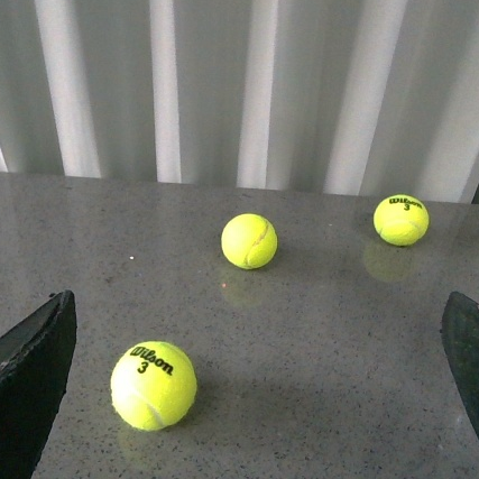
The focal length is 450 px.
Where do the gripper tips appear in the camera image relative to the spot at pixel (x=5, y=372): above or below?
above
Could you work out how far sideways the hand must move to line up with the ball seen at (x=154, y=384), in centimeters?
left 5.4
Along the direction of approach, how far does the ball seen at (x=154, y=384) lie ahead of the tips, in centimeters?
14.7
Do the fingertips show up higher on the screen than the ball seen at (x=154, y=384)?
yes
